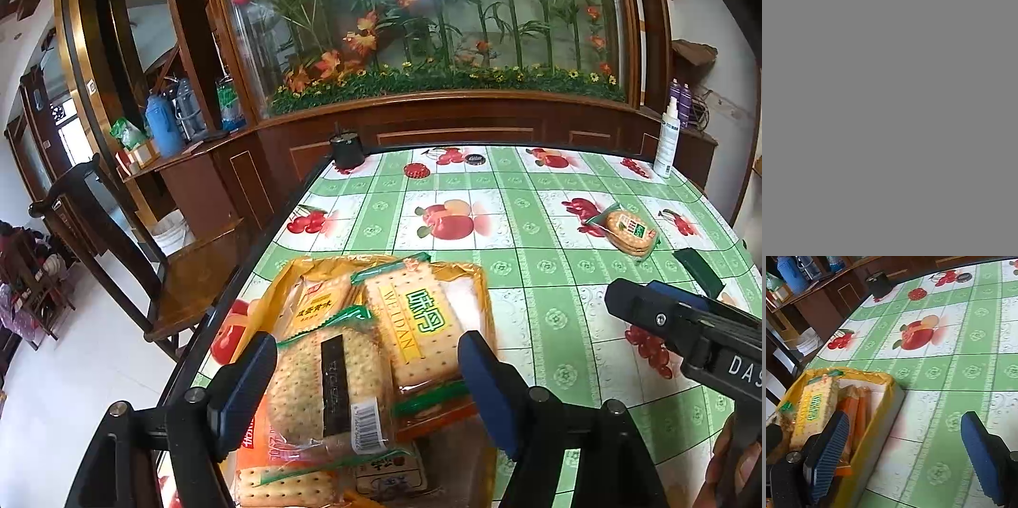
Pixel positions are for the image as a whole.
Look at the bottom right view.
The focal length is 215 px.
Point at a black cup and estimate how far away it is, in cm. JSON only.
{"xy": [879, 284], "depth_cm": 54.0}
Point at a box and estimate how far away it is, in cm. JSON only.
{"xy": [887, 394], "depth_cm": 23.7}
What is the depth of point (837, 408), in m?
0.23
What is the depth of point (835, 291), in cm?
138.4
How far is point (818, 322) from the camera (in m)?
1.62
